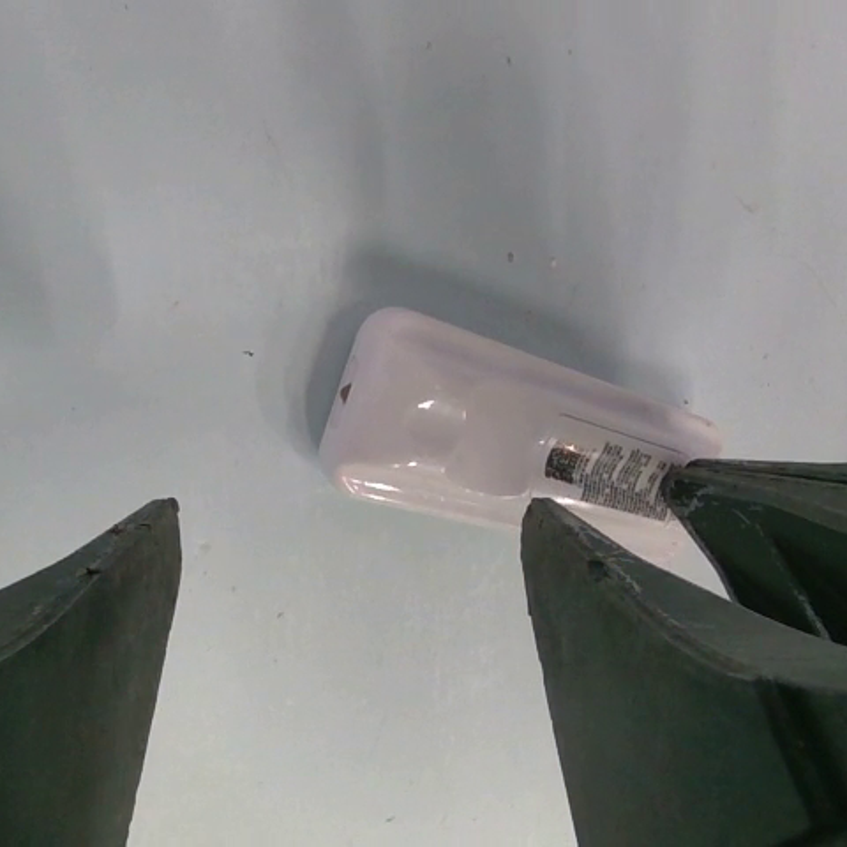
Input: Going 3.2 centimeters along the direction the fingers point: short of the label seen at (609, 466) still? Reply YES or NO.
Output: YES.
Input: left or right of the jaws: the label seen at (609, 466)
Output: Right.
